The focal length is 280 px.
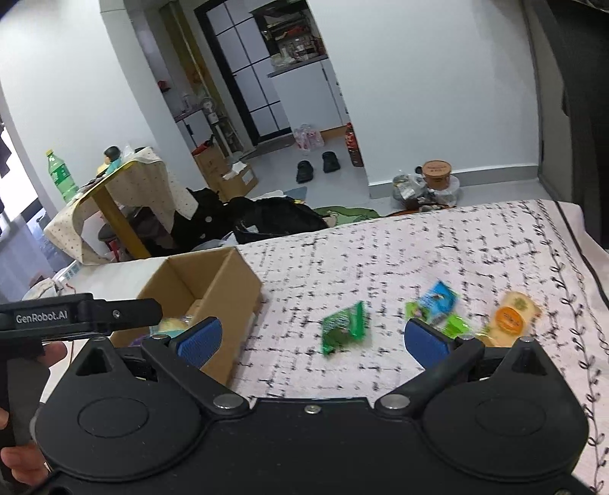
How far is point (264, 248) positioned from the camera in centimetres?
52.2

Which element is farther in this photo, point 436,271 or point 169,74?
point 169,74

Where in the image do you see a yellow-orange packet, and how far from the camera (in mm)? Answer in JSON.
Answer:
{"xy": [512, 314], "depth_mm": 209}

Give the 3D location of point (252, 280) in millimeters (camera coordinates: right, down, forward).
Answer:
(-85, 41, 390)

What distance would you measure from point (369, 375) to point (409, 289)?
0.390 feet

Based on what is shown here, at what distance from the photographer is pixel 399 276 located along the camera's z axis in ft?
1.159

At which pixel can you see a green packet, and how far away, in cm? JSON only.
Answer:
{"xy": [343, 328], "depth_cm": 29.2}

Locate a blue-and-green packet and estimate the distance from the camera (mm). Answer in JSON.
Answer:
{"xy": [438, 301], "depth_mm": 274}

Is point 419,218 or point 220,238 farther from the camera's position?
point 220,238

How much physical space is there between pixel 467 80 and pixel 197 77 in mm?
2924

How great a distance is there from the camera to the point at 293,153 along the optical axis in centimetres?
249.6

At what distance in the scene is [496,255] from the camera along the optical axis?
30.4 cm

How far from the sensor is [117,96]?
127.8 cm

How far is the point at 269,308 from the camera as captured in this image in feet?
1.330

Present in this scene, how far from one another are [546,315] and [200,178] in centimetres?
203.7

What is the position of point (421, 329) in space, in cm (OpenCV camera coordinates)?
(4.4, 3.2, 10.7)

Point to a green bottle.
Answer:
[59,175]

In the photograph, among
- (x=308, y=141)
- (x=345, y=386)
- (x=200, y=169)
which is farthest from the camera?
(x=308, y=141)

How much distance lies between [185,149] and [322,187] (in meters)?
0.989

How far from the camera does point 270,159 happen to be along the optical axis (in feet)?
8.626

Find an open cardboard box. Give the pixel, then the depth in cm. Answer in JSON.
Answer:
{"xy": [225, 274], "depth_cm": 34.6}

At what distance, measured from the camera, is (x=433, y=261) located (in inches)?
13.02

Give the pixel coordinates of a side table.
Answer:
[114, 190]
